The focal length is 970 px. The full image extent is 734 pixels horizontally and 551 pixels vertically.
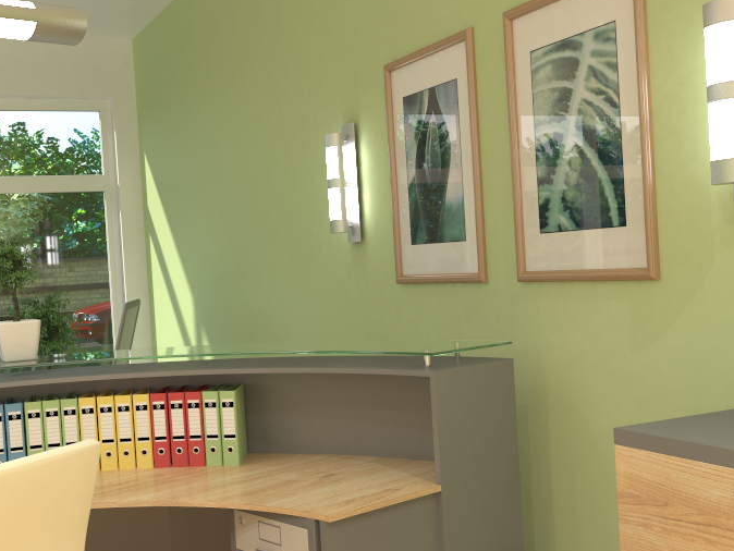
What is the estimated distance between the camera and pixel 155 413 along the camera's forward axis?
359 cm

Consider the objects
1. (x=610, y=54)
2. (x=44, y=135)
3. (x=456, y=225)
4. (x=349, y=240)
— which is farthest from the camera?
(x=44, y=135)

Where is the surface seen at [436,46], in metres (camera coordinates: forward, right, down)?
(4.01, 0.28, -0.94)

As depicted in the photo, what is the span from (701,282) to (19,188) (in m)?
6.48

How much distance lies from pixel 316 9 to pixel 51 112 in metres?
3.95

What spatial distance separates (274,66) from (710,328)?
134 inches

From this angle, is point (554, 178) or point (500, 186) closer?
point (554, 178)

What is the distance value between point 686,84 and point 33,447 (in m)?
2.57

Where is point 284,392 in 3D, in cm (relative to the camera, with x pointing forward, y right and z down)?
(376, -32, 46)

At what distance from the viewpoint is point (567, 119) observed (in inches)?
132

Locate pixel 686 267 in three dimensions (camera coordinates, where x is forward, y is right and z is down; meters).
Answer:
(2.93, 0.94, -0.02)

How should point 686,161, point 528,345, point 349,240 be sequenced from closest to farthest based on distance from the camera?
1. point 686,161
2. point 528,345
3. point 349,240

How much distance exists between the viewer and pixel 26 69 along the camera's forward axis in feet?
26.0

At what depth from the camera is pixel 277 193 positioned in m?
5.67

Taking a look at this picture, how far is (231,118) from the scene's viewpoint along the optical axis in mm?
6273

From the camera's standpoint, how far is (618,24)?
10.2 feet

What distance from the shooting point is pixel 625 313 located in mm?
3164

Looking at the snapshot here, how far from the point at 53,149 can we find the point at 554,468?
5992mm

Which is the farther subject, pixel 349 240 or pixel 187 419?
pixel 349 240

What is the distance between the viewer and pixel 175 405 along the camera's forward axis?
11.8 ft

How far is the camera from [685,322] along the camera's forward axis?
2.94 m

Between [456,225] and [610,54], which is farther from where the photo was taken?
[456,225]

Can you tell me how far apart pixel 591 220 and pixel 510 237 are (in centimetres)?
46
